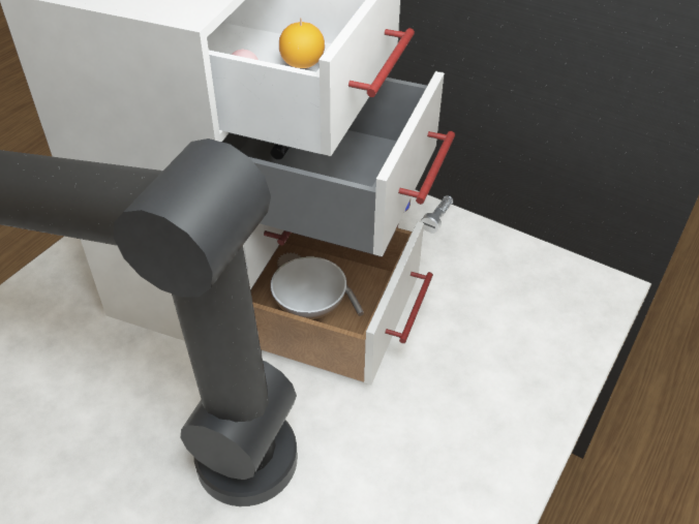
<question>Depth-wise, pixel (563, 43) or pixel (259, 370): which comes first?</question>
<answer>pixel (259, 370)</answer>
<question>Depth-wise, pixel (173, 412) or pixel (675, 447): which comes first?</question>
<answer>pixel (173, 412)</answer>
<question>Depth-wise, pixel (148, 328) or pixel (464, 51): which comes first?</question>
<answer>pixel (148, 328)</answer>
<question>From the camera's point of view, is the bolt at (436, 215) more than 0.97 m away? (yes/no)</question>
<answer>yes</answer>
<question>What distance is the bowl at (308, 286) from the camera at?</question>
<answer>around 1.28 m</answer>
